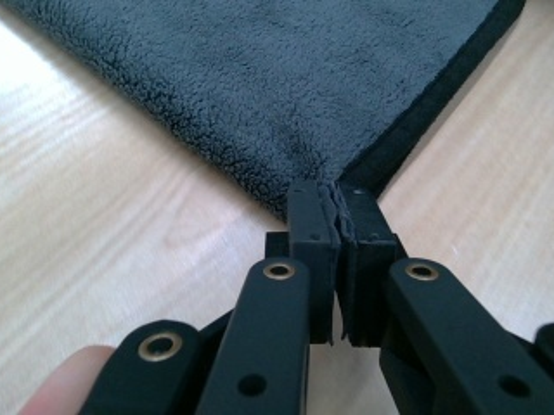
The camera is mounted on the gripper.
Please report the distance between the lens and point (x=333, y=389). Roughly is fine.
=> About 9 centimetres from the camera.
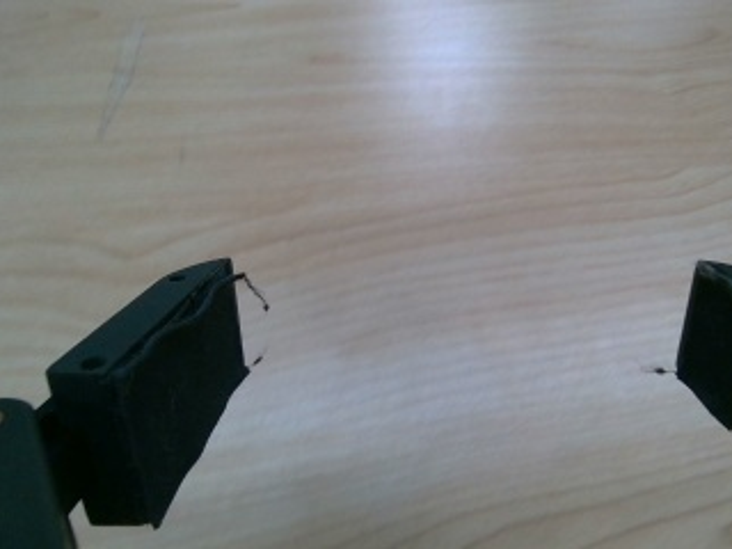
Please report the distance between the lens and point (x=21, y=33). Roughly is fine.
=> About 26 centimetres from the camera.
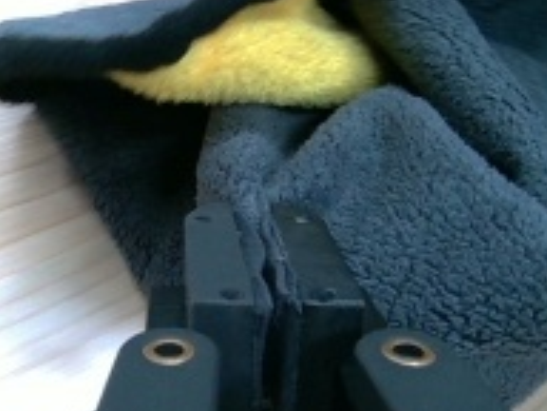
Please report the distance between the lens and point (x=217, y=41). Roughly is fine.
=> About 12 centimetres from the camera.
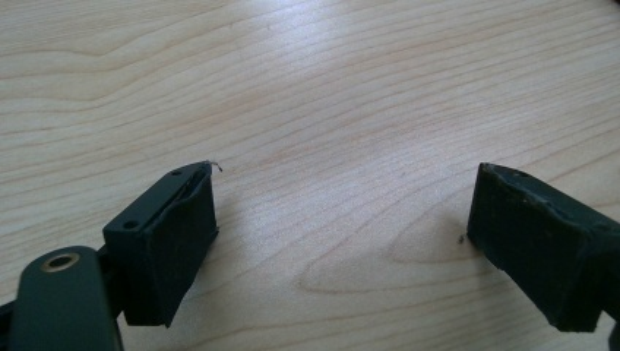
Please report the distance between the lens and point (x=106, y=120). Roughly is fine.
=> About 12 centimetres from the camera.
